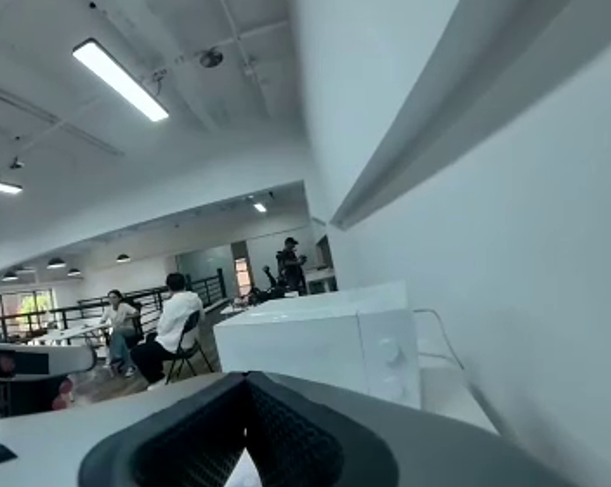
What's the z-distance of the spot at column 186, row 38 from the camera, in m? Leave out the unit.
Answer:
1.871
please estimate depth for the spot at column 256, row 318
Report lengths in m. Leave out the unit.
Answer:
0.629
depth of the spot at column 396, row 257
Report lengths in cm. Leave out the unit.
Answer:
152.3
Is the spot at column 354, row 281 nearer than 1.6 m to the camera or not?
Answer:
nope
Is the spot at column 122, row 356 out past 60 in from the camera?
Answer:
yep
